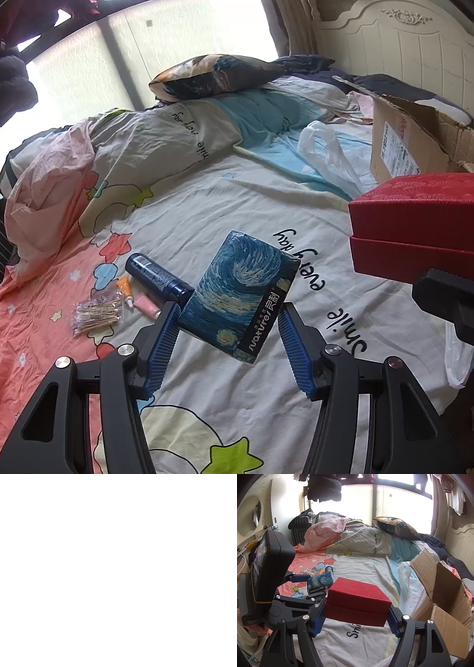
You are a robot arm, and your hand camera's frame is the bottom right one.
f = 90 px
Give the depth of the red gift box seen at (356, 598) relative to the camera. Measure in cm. 8.9 cm
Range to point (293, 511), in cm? 90.3 cm
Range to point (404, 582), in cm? 33.2 cm
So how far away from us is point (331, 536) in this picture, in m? 0.624 m
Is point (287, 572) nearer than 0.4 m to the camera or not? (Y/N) Y
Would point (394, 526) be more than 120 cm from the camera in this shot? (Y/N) N
